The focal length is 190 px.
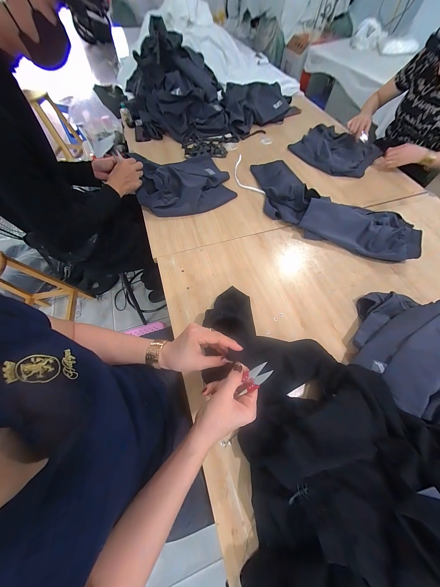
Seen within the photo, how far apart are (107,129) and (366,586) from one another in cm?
193.3

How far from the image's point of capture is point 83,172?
71.4 cm

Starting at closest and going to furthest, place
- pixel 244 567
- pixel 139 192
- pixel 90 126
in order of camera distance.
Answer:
pixel 244 567
pixel 139 192
pixel 90 126

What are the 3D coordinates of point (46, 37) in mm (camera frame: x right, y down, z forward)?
(-356, -524, 387)

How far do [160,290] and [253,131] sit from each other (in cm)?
107.3

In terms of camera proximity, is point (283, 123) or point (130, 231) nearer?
point (130, 231)

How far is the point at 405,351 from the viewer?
41.8 cm

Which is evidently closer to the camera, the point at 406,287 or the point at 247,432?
the point at 247,432

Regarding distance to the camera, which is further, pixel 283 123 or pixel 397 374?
pixel 283 123

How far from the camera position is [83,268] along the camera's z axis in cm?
131.9

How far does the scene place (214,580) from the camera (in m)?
0.780

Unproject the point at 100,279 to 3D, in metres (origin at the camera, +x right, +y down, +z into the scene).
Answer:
(-0.912, -0.110, 1.443)

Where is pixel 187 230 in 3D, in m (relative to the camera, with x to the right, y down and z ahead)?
(-0.120, -0.231, 0.690)

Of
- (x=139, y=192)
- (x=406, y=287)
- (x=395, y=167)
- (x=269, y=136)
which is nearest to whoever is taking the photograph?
(x=406, y=287)

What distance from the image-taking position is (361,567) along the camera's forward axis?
240 millimetres

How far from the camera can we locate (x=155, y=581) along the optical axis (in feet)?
2.566

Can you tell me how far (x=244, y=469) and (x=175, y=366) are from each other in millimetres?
277

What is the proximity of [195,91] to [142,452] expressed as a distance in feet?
4.321

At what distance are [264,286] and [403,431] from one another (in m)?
0.413

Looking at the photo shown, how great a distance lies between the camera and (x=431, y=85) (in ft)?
2.449

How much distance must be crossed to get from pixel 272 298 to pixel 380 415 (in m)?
0.335

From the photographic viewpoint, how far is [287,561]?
0.281 meters

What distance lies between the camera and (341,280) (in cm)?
60.4
